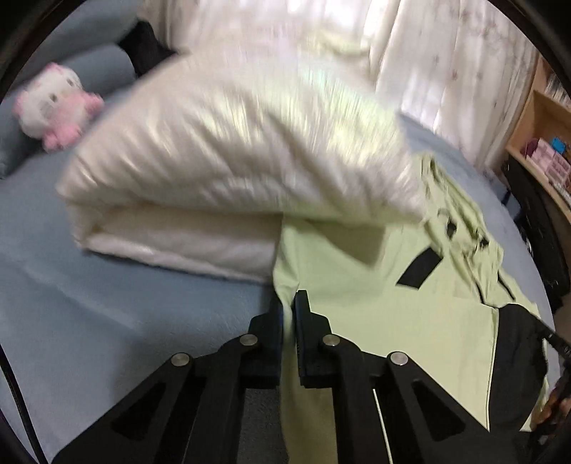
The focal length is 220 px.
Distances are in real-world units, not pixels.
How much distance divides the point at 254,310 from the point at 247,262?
0.121 feet

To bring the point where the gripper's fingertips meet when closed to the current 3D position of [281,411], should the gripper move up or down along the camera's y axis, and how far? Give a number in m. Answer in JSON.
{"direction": "down", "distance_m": 0.066}

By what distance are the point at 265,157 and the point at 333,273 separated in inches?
3.40

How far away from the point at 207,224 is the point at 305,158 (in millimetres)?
76

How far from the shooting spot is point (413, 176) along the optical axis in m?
0.11

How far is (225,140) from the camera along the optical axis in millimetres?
95

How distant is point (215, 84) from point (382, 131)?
0.355 feet

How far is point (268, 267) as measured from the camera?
0.15 meters

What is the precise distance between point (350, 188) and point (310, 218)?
0.04 m

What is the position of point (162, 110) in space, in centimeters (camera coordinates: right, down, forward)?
(-7.1, -7.7, 9.7)

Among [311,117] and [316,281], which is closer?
[311,117]

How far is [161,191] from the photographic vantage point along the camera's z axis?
0.11 meters

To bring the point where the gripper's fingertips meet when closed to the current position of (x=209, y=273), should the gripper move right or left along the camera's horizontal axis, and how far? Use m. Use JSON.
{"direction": "left", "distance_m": 0.056}

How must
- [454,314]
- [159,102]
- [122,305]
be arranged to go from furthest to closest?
[454,314], [122,305], [159,102]

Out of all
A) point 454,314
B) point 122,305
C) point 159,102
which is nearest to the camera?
point 159,102

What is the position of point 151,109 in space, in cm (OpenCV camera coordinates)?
(-8.3, -8.3, 10.0)

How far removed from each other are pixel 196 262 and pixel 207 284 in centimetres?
2.0

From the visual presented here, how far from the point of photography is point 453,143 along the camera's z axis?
85.4 cm

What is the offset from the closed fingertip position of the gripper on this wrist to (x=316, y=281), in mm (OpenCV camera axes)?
(20, -11, 8)

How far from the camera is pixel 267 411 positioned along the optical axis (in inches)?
4.27

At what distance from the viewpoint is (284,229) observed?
13.4 cm

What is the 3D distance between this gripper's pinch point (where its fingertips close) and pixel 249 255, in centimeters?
3.8

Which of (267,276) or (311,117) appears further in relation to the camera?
(267,276)

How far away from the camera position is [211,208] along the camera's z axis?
0.12 metres

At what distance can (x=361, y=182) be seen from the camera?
107mm

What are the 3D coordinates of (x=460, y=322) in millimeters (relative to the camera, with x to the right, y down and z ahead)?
(181, 82, 162)

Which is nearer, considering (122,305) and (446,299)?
(122,305)
